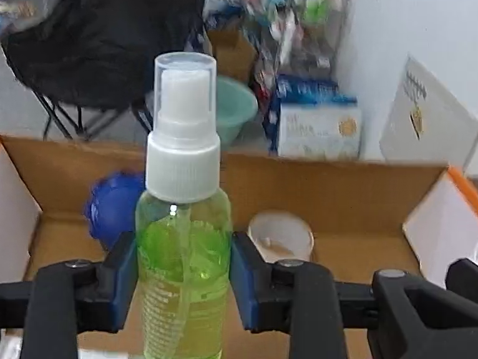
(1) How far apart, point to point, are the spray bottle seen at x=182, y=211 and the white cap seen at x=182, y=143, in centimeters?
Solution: 1.9 centimeters
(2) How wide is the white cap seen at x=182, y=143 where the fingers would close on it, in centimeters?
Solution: 1.7 centimeters
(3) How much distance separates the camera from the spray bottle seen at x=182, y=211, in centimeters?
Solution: 12.9 centimeters
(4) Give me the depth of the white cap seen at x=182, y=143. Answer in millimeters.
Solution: 125 millimeters
